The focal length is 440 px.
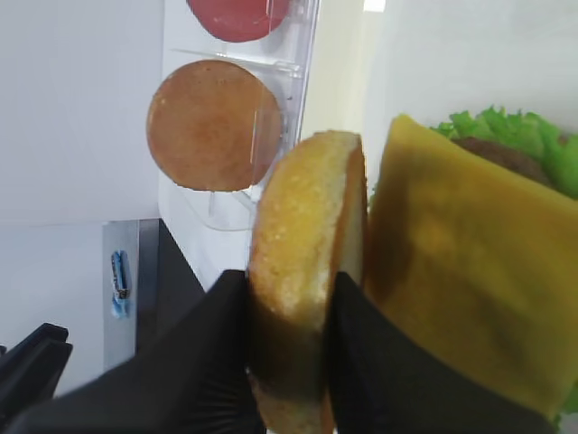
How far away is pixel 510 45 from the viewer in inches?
6.65

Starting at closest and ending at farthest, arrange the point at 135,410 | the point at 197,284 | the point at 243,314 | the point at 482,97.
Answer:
the point at 135,410 < the point at 243,314 < the point at 482,97 < the point at 197,284

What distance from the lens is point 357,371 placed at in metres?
0.07

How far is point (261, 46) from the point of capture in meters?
0.37

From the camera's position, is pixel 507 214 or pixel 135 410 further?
pixel 507 214

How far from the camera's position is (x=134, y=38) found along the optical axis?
687mm

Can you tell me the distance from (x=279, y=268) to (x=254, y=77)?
0.24 m

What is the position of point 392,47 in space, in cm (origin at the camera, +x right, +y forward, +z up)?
(5.2, 22.7, 8.0)

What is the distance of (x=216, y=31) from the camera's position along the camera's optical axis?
0.996ft

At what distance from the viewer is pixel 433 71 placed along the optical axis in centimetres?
20.4

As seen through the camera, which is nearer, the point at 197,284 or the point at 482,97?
the point at 482,97

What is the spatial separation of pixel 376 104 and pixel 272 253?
16.0 centimetres

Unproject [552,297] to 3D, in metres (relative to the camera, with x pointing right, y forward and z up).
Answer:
(0.064, 0.109, -0.023)

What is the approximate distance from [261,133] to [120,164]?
49.3 centimetres

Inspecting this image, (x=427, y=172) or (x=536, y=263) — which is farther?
(x=427, y=172)

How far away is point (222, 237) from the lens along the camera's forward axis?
48.4 centimetres

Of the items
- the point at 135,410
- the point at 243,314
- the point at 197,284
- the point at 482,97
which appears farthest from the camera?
the point at 197,284

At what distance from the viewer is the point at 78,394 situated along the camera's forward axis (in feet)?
0.20

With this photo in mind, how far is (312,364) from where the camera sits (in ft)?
0.34

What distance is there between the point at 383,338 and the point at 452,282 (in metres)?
0.07

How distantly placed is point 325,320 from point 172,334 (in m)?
0.04

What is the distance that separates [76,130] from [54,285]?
0.87 meters

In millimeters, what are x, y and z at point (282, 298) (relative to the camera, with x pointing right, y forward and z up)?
(-2, 101, -22)
